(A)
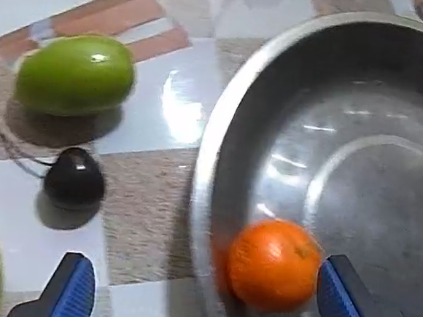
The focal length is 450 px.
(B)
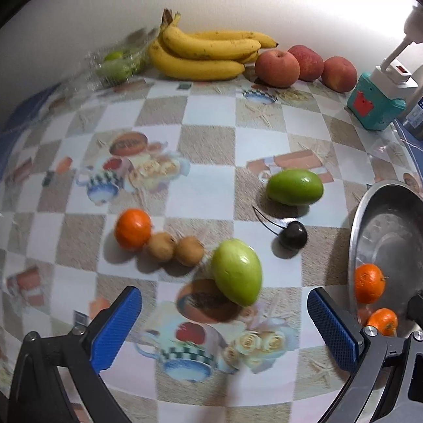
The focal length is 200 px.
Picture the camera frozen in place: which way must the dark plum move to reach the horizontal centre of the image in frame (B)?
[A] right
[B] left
[B]
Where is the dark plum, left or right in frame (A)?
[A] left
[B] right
[A]
